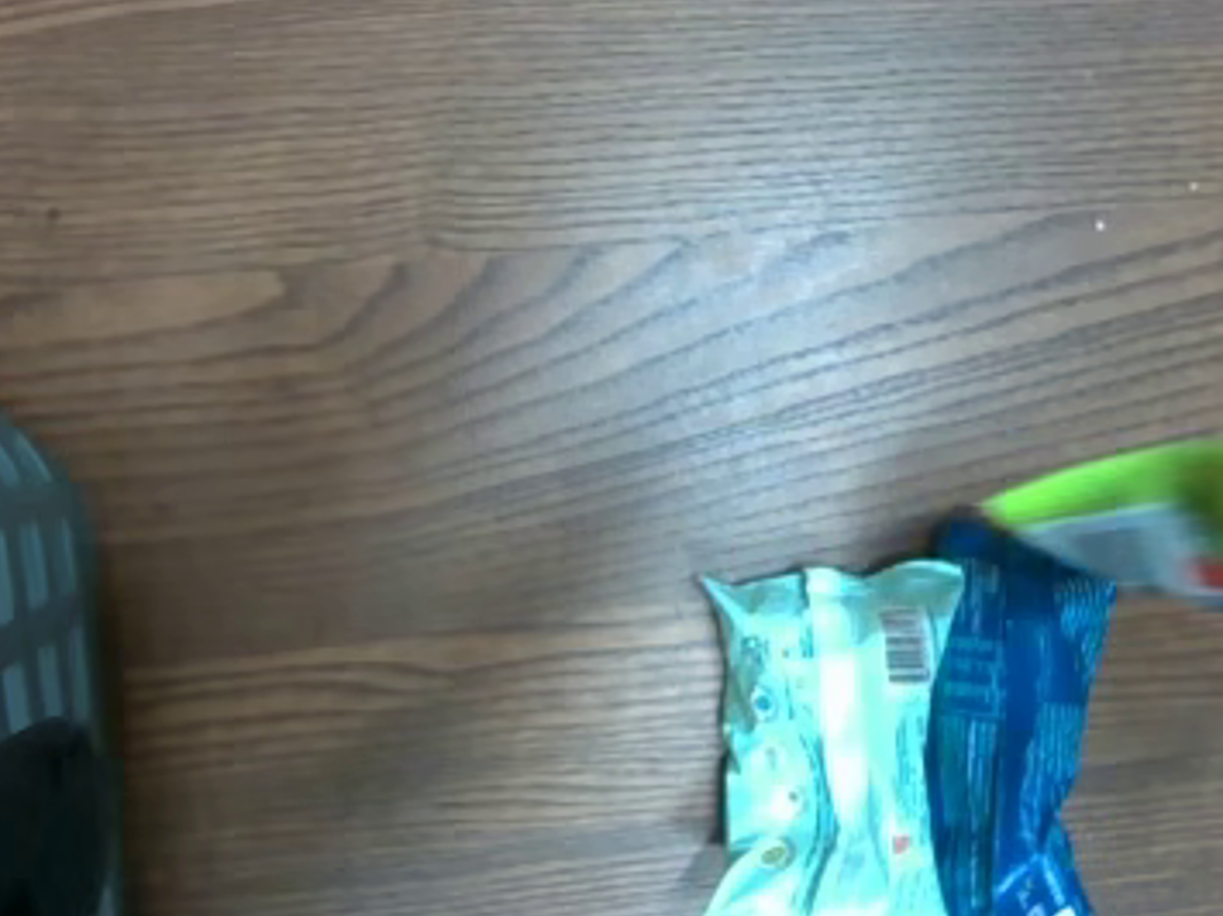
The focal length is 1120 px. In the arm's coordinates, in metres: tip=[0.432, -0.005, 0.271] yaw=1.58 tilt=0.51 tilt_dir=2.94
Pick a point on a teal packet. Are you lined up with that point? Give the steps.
Teal packet: at (831, 638)
Spot straight below the gripper: (578, 521)
Offset right in the picture ≈ 0.080 m
Offset up in the picture ≈ -0.035 m
Picture right, in the arm's axes = (cos(yaw), sin(yaw)) = (cos(1.58), sin(1.58)) = (-0.009, 1.000)
Picture up, in the arm's axes = (-sin(yaw), cos(yaw)) = (-1.000, -0.009)
Move = offset right × picture right + offset up × picture up = 0.080 × (-0.009, 1.000) + (-0.035) × (-1.000, -0.009) = (0.034, 0.080) m
New position = tip + move = (0.432, -0.005) + (0.034, 0.080) = (0.466, 0.075) m
Distance to move = √(0.034² + 0.080²) = 0.087 m
Lined up (within 0.02 m)? 0.087 ≥ 0.02, so no
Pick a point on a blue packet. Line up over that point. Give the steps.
Blue packet: at (1014, 673)
Spot straight below the gripper: (578, 521)
Offset right in the picture ≈ 0.139 m
Offset up in the picture ≈ -0.046 m
Picture right, in the arm's axes = (cos(yaw), sin(yaw)) = (cos(1.58), sin(1.58)) = (-0.009, 1.000)
Picture up, in the arm's axes = (-sin(yaw), cos(yaw)) = (-1.000, -0.009)
Move = offset right × picture right + offset up × picture up = 0.139 × (-0.009, 1.000) + (-0.046) × (-1.000, -0.009) = (0.045, 0.139) m
New position = tip + move = (0.432, -0.005) + (0.045, 0.139) = (0.477, 0.134) m
Distance to move = √(0.045² + 0.139²) = 0.146 m
Lined up already (within 0.02 m)? 0.146 ≥ 0.02, so no
